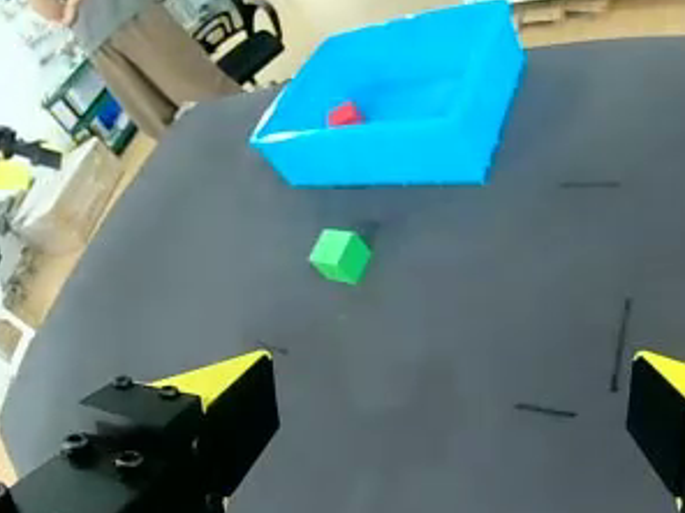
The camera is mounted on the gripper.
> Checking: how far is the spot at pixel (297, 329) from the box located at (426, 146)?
That's roughly 17.7 centimetres.
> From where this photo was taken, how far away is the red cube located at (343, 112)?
Approximately 47.5 centimetres.
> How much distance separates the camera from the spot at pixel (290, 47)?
Somewhere near 277.5 centimetres.
